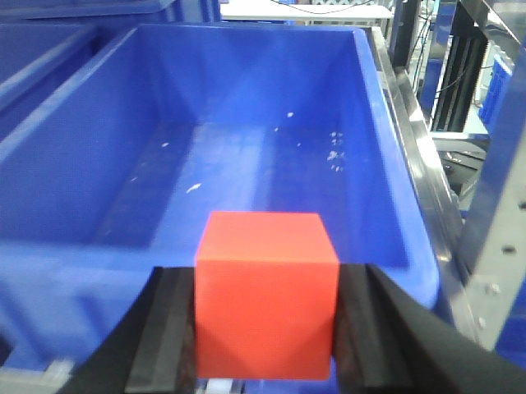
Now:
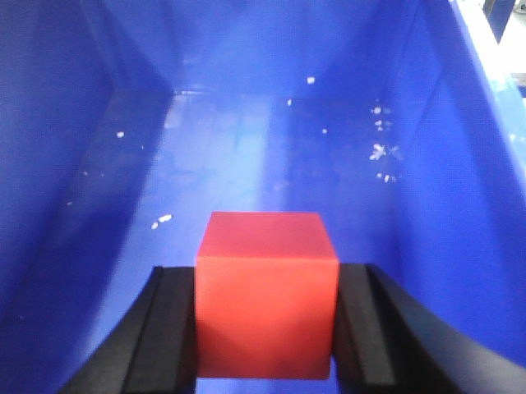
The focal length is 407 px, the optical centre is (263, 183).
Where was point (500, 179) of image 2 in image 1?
[370, 128]
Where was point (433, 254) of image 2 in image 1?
[355, 194]
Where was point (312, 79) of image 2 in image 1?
[291, 113]
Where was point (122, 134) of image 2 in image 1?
[165, 144]
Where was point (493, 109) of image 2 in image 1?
[369, 100]
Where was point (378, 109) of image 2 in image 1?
[334, 133]
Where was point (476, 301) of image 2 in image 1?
[365, 195]
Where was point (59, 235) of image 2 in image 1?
[127, 195]
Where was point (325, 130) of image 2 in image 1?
[299, 144]
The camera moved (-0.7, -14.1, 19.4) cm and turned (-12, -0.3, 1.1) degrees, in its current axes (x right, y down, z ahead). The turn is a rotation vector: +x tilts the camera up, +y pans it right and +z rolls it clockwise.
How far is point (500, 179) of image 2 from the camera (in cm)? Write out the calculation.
In image 1: (370, 128)
Lens distortion: small
Corrected for the turn = (370, 128) rotated by (12, 0.3, -1.1) degrees = (376, 35)
Disparity in y = 35 − 179 = -144 px
Pixels from centre = 35 − 183 = -148 px
Depth = (focal length × move down − pixels from centre × move ahead) ÷ disparity = (407 × (-14.1) − (-148) × 19.4) ÷ (-144) = (-5738.7 − (-2871.2)) ÷ (-144) = -2867.5 ÷ (-144) = 19.9 cm
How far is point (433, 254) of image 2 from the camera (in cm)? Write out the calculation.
In image 1: (355, 194)
Lens distortion: small
Corrected for the turn = (355, 194) rotated by (12, 0.3, -1.1) degrees = (358, 106)
Disparity in y = 106 − 254 = -148 px
Pixels from centre = 106 − 183 = -77 px
Depth = (focal length × move down − pixels from centre × move ahead) ÷ disparity = (407 × (-14.1) − (-77) × 19.4) ÷ (-148) = (-5738.7 − (-1493.8)) ÷ (-148) = -4244.9 ÷ (-148) = 28.7 cm
